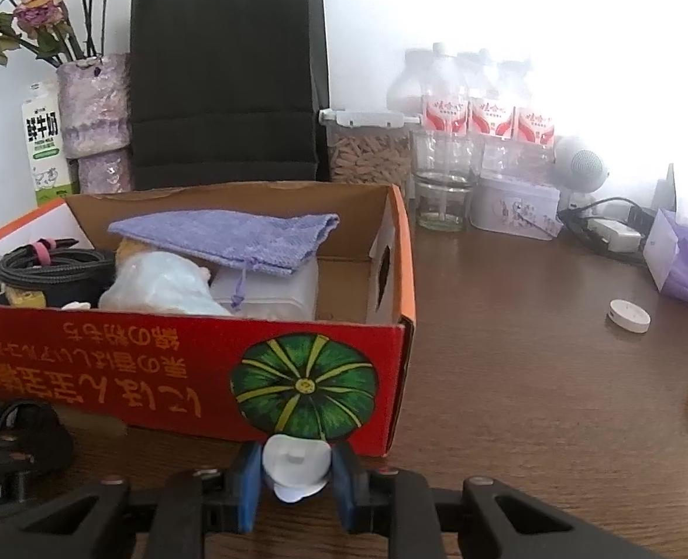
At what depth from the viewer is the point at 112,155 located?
55.2 centimetres

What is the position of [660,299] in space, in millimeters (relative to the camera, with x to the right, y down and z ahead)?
(328, 5, 361)

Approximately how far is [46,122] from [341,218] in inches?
20.80

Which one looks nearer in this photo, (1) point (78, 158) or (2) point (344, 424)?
(2) point (344, 424)

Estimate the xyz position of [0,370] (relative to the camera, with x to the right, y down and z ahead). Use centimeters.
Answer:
(-19.0, 4.3, 18.2)

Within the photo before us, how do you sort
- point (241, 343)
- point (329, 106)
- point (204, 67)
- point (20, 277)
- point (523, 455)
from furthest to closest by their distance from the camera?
1. point (329, 106)
2. point (204, 67)
3. point (20, 277)
4. point (523, 455)
5. point (241, 343)

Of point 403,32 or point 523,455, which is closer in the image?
point 523,455

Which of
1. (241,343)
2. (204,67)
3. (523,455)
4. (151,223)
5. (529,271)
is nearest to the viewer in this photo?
(241,343)

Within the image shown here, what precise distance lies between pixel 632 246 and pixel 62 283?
0.60 metres

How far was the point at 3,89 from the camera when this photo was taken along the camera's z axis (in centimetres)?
60.4

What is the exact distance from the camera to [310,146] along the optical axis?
0.50m

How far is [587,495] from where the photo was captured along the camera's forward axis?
161 mm

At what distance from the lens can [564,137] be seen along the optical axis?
53.6 cm

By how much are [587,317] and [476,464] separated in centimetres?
20.0

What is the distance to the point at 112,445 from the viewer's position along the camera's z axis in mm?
180

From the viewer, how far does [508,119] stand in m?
0.52

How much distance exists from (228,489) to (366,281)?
0.27 metres

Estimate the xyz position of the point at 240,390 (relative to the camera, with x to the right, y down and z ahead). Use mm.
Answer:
(-42, 45, 169)

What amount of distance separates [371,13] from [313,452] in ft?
1.93

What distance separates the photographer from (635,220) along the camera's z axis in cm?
54.1

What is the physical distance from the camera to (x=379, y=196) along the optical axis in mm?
359

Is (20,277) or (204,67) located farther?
(204,67)

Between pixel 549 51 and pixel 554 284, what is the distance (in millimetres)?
377
